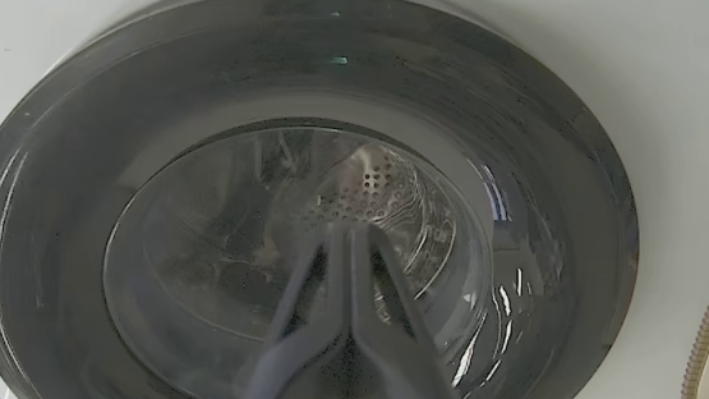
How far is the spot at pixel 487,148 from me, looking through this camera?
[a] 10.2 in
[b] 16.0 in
b
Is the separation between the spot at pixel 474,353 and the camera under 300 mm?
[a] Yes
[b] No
b
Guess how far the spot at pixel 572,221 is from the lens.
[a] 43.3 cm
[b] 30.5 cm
a
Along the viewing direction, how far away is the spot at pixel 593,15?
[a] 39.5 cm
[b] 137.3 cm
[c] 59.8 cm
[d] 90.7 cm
a
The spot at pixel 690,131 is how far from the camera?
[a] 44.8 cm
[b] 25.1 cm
a
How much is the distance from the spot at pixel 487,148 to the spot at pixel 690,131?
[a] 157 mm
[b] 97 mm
a
